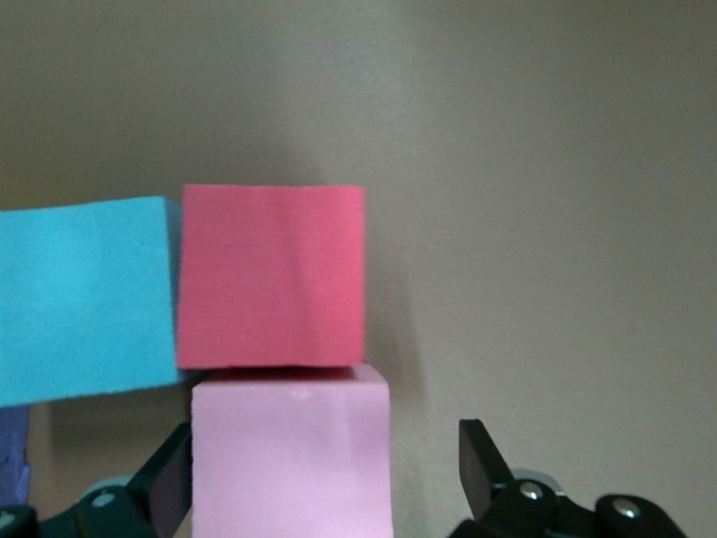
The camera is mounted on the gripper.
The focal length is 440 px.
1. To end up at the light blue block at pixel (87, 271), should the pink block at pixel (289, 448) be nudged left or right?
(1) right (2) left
2
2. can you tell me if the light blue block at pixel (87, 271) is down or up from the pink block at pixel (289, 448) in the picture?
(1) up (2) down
1
